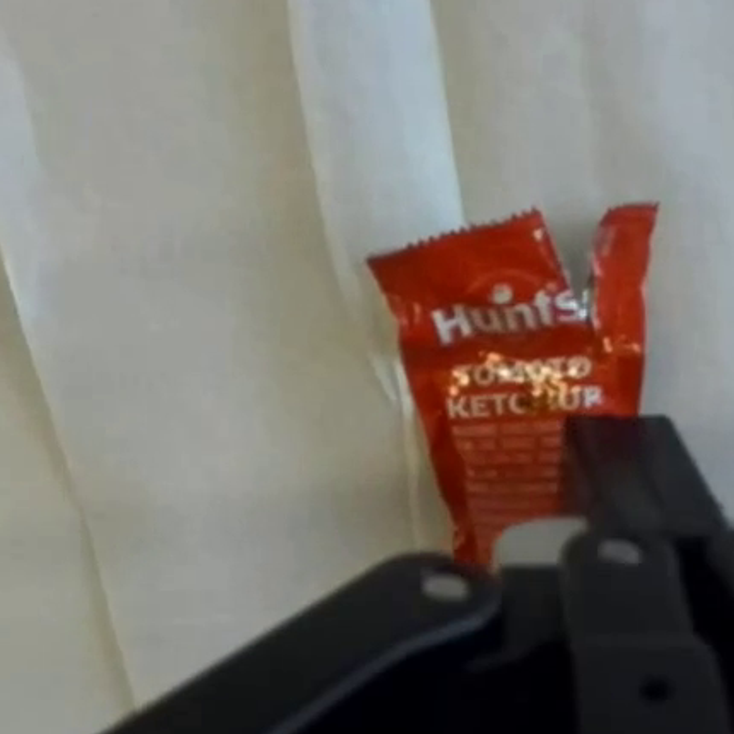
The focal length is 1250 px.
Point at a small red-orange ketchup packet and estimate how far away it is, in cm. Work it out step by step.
Location: (518, 342)
Edge pixels: (418, 413), (643, 347)
Span in the image = sqrt((643 - 418)^2 + (413 - 347)^2) = 234 px
True span ≈ 3.8 cm
Distance = focal length * true span / span in the image = 1250 * 3.8 / 234 = 20.3 cm
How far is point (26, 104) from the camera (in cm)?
18.8
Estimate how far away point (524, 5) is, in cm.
18.3
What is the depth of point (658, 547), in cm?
12.9
